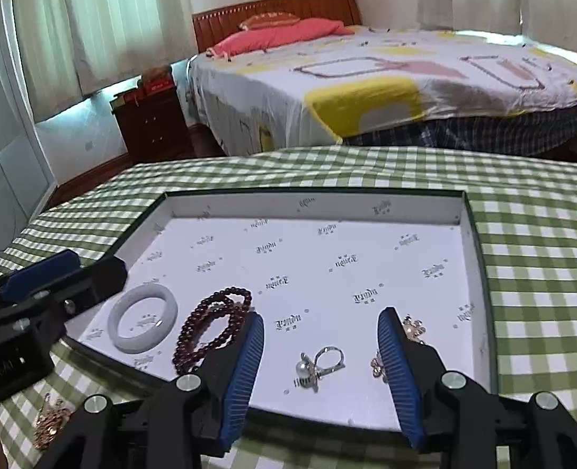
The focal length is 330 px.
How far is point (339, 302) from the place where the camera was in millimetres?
234

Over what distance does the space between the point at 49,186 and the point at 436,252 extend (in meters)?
2.785

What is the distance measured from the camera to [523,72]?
70.3 cm

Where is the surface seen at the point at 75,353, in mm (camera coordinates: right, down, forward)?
(-201, 108, 239)

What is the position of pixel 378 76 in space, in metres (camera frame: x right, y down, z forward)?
(0.163, -0.300, 0.545)

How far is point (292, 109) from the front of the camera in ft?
1.702

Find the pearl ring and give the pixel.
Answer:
(322, 364)

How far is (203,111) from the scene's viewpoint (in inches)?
69.03

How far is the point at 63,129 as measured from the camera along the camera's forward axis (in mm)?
2000

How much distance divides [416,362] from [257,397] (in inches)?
5.40

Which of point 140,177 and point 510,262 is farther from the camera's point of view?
point 140,177

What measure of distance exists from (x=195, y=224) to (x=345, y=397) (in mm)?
257

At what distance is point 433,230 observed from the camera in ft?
0.898

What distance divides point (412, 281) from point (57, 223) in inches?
22.94

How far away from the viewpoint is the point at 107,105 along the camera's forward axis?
2058 millimetres

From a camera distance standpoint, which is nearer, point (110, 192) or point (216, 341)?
point (216, 341)

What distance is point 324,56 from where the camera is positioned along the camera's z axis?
34.45 inches
